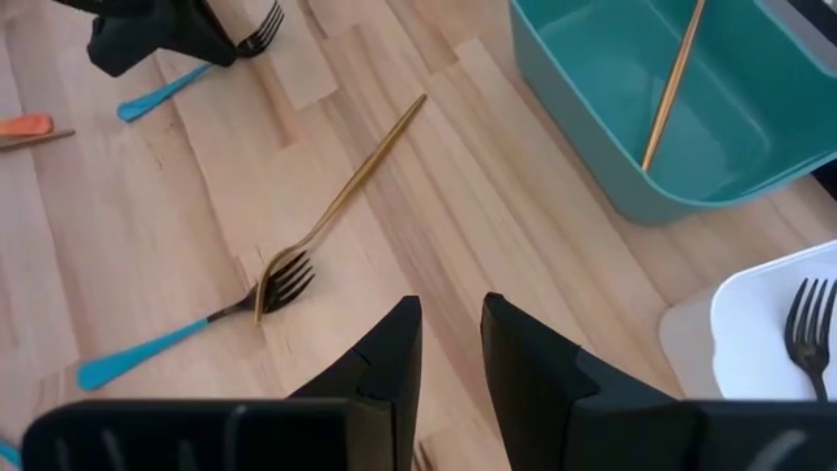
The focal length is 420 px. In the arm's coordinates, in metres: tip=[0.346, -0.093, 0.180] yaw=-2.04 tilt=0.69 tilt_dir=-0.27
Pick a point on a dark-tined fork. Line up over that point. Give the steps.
Dark-tined fork: at (810, 339)
Going straight down, the gripper lands at: (474, 348)
Error right in the picture ≈ 0.199 m
Error up in the picture ≈ 0.003 m
Picture right, in the arm's axes = (cos(yaw), sin(yaw)) = (cos(-2.04), sin(-2.04)) = (-0.452, -0.892)
Picture up, in the arm's axes = (-sin(yaw), cos(yaw)) = (0.892, -0.452)
Move = error right × picture right + error up × picture up = 0.199 × (-0.452, -0.892) + 0.003 × (0.892, -0.452) = (-0.087, -0.179) m
Goal = tip + move = (0.346, -0.093) + (-0.087, -0.179) = (0.259, -0.272) m
Distance to move = √((-0.087)² + (-0.179)²) = 0.199 m
Lined up before the move (within 0.02 m)? 0.199 ≥ 0.02, so no
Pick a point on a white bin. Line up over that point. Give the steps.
White bin: at (772, 343)
Going straight down, the gripper lands at: (474, 348)
Error right in the picture ≈ 0.181 m
Error up in the picture ≈ 0.002 m
Picture right, in the arm's axes = (cos(yaw), sin(yaw)) = (cos(-2.04), sin(-2.04)) = (-0.452, -0.892)
Picture up, in the arm's axes = (-sin(yaw), cos(yaw)) = (0.892, -0.452)
Move = error right × picture right + error up × picture up = 0.181 × (-0.452, -0.892) + 0.002 × (0.892, -0.452) = (-0.080, -0.162) m
Goal = tip + move = (0.346, -0.093) + (-0.080, -0.162) = (0.266, -0.255) m
Distance to move = √((-0.080)² + (-0.162)²) = 0.181 m
Lined up before the move (within 0.02 m)? 0.181 ≥ 0.02, so no
